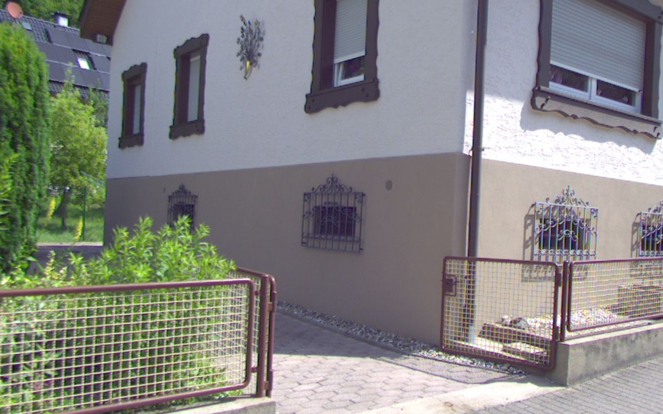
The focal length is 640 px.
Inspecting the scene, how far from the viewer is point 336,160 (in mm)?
7838

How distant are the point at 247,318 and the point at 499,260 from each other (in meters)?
2.98

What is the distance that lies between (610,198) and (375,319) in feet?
10.7

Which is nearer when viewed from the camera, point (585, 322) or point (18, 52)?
point (18, 52)

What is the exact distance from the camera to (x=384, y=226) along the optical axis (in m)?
7.01

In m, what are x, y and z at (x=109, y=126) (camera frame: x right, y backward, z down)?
(-5.23, -15.36, -1.82)

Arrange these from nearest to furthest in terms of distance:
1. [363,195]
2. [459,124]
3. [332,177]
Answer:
1. [459,124]
2. [363,195]
3. [332,177]

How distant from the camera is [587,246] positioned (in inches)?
294

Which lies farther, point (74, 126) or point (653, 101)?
point (74, 126)

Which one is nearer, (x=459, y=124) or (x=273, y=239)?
(x=459, y=124)

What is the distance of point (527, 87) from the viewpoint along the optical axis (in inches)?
268

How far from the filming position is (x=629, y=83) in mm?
8172

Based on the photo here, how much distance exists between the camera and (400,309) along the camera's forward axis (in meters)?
6.76

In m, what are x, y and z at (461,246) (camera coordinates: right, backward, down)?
(1.29, -6.20, 0.38)

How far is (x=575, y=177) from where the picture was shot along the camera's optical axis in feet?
23.9

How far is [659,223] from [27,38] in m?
7.61

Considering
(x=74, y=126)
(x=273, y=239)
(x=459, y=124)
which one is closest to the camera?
(x=459, y=124)

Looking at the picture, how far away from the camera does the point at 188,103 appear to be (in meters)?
12.0

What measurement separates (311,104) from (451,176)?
2.63 meters

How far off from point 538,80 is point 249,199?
456cm

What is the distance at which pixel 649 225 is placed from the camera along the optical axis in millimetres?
8466

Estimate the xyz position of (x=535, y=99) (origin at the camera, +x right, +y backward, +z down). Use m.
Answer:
(2.21, -6.82, -1.12)

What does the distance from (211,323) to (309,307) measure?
1547mm
